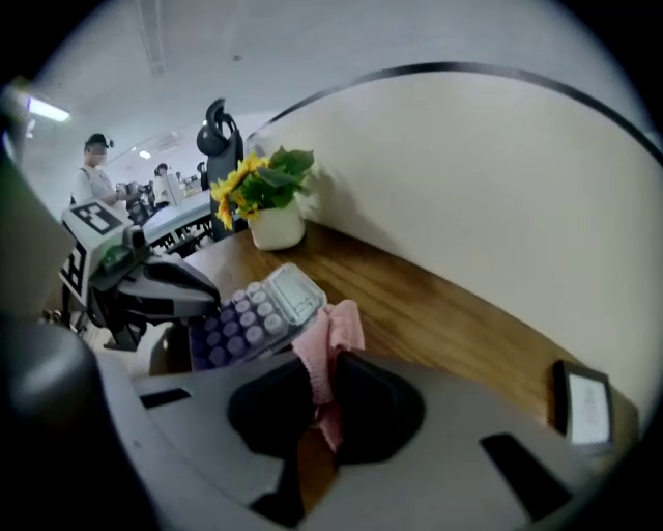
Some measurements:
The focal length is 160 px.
Operator: Of the calculator near (x=257, y=310) and the spot at (x=295, y=175), which has the smaller depth?
(A) the spot at (x=295, y=175)
(B) the calculator near (x=257, y=310)
Robot: B
Operator: Of the spot at (x=425, y=165) and the spot at (x=344, y=263), which has the smaller depth?
(A) the spot at (x=344, y=263)
(B) the spot at (x=425, y=165)
Robot: B
Operator: Of the spot at (x=241, y=339) and the spot at (x=320, y=202), which has the smaller depth?
(A) the spot at (x=320, y=202)
(B) the spot at (x=241, y=339)
Robot: B
Operator: The spot at (x=462, y=311) is how far from the camera?
(A) 6.2 inches
(B) 3.0 inches
(C) 1.5 inches
Robot: A
Operator: What's the camera depth reading for the spot at (x=390, y=301)?
(A) 12.4 inches
(B) 21.4 inches
(C) 7.2 inches
(D) 4.2 inches
Robot: C
Operator: How far off is the calculator near (x=257, y=310) from the spot at (x=462, y=311)?
(A) 17.4 inches
(B) 5.0 inches
(C) 32.5 inches
(D) 9.4 inches
Robot: D
